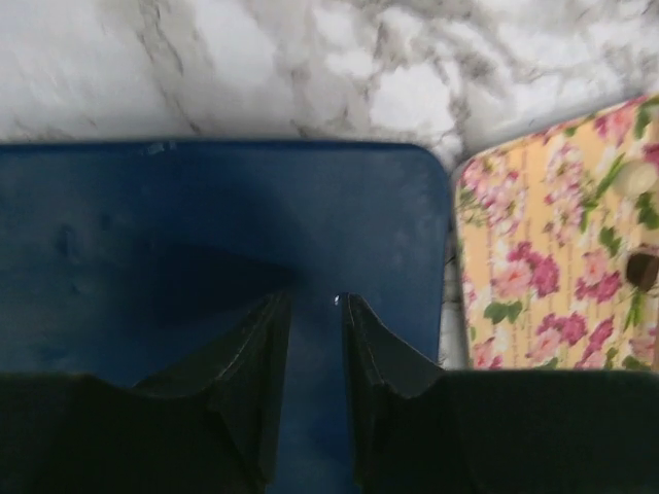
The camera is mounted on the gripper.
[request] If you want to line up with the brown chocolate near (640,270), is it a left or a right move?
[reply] right
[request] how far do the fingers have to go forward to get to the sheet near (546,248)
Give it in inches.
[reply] 4.6
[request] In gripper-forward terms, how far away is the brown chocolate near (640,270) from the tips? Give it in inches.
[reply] 5.0
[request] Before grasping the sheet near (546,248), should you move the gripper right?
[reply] Yes
